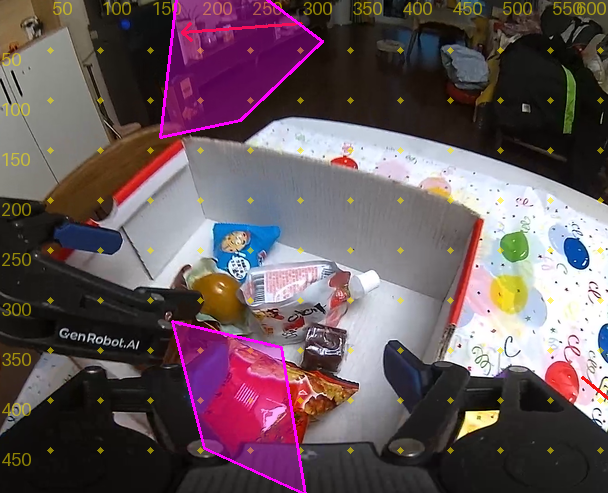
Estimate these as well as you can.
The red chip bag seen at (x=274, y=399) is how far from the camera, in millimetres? around 189 mm
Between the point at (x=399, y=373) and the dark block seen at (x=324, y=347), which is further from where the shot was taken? the dark block seen at (x=324, y=347)
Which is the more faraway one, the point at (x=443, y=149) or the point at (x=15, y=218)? the point at (x=443, y=149)
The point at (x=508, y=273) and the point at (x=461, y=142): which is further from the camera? the point at (x=461, y=142)
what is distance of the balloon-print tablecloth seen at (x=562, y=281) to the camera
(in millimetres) around 289 mm
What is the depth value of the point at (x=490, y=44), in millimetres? around 2456 mm
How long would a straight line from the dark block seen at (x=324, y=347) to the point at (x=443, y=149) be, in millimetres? around 353 mm
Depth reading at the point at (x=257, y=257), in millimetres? around 303 mm
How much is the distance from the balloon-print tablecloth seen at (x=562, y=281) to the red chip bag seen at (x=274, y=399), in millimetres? around 316 mm
